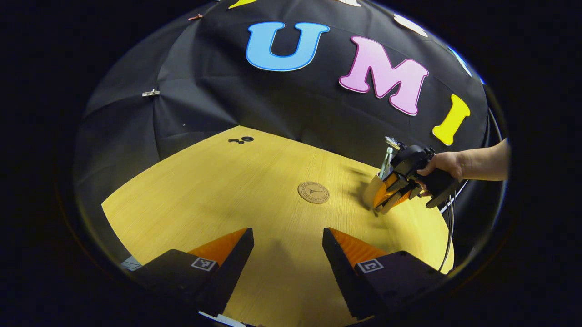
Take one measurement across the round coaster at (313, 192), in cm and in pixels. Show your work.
Physical size ≈ 9.4 cm
Opposite edges: (297, 188), (330, 197)
Size in the image = √((330 − 297)² + (197 − 188)²) = 34 px
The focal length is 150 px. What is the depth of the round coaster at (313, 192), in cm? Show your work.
Distance from the camera = focal length × physical size ÷ size in the image = 150 × 9.4 ÷ 34 = 41.5 cm
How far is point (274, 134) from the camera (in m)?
0.689
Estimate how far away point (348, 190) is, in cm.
42.5
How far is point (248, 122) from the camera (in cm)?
65.8
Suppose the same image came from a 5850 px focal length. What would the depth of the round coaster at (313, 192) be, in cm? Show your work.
Distance from the camera = focal length × physical size ÷ size in the image = 5850 × 9.4 ÷ 34 = 1617.4 cm
